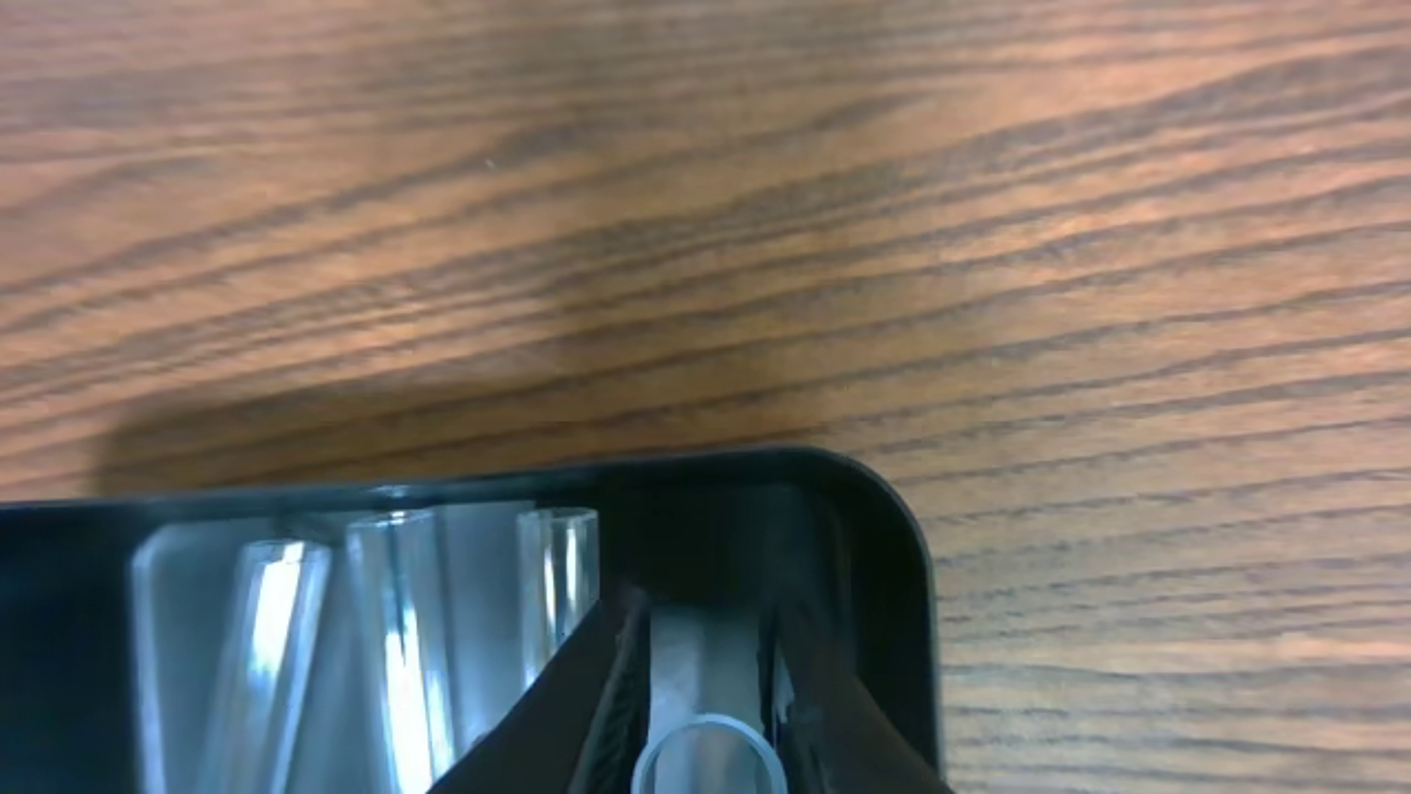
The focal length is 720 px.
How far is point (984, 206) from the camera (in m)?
0.160
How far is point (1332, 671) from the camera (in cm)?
15.1
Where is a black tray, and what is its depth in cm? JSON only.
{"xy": [722, 517], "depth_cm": 15.8}
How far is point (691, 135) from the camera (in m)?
0.166
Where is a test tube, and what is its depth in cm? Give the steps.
Location: (281, 572)
Endpoints: (221, 661), (308, 677)
Apparent span = √((308 − 221)² + (677 − 661)²) = 88 px
Physical span ≈ 2.1 cm
Depth = focal length × physical span ÷ apparent span = 720 × 2.1 ÷ 88 = 17.2 cm
